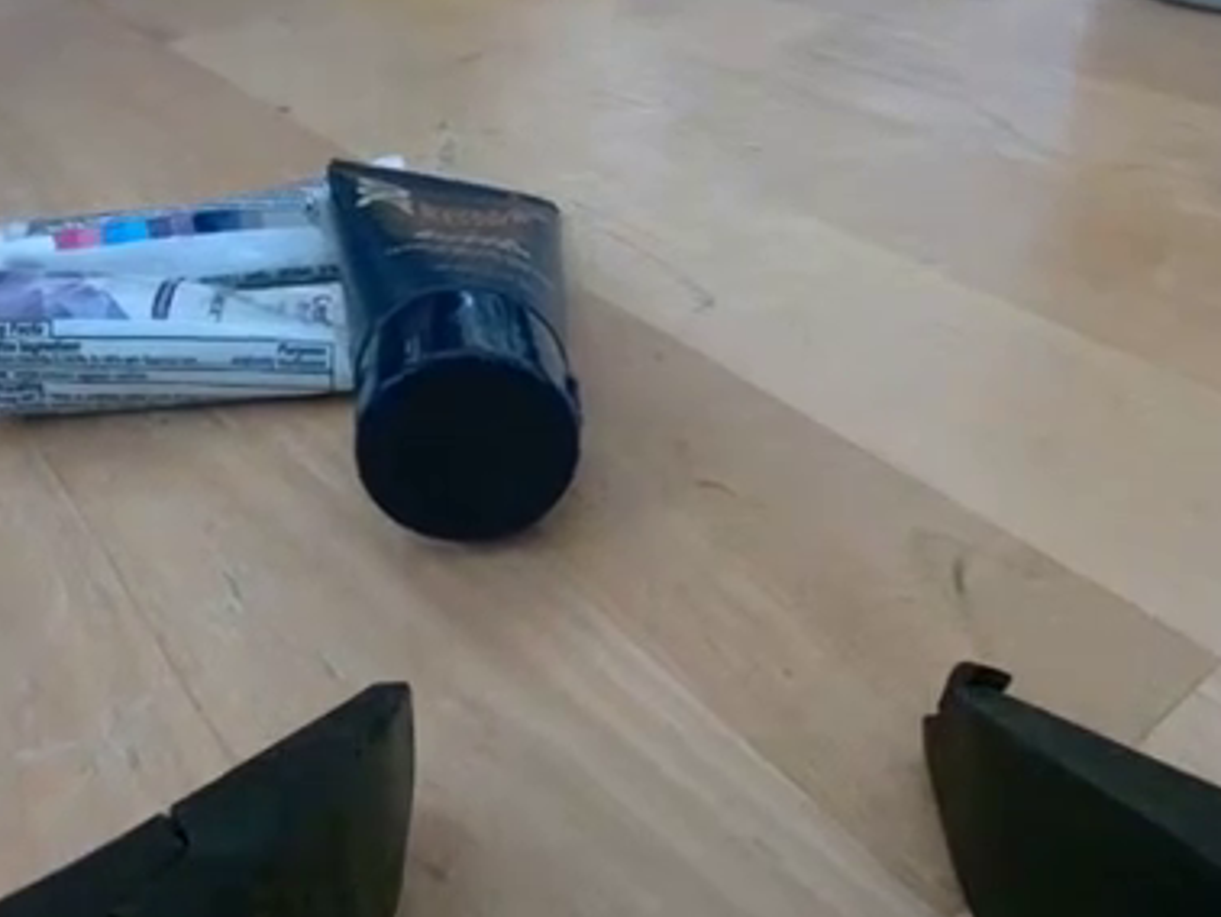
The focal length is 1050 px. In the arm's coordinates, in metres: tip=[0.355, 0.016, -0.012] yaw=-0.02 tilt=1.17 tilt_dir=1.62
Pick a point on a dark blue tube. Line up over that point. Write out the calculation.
Dark blue tube: at (453, 343)
Spot straight below the gripper: (668, 766)
Error right in the image ~ -0.021 m
Error up in the image ~ 0.045 m
Image right, in the arm's axes = (cos(yaw), sin(yaw)) = (cos(-0.02), sin(-0.02)) = (1.000, -0.020)
Image up, in the arm's axes = (-sin(yaw), cos(yaw)) = (0.020, 1.000)
Move = error right * image right + error up * image up = -0.021 * (1.000, -0.020) + 0.045 * (0.020, 1.000) = (-0.020, 0.045) m
Goal = tip + move = (0.355, 0.016) + (-0.020, 0.045) = (0.335, 0.061) m
Length of the move = sqrt((-0.020)**2 + 0.045**2) = 0.049 m
Lined up before the move (within 0.02 m)? 0.049 >= 0.02, so no
